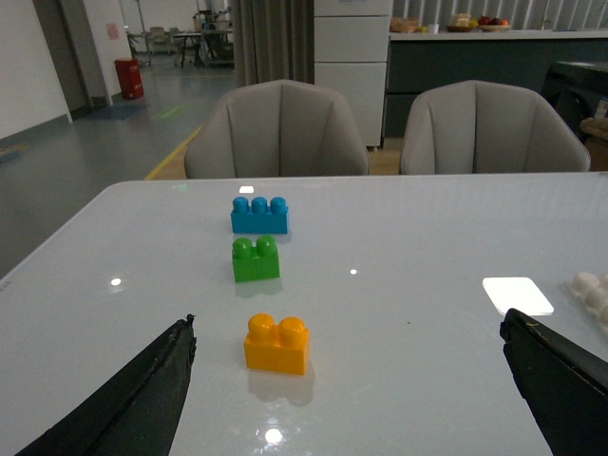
gripper opening for the block at <275, 347> (mm): 65
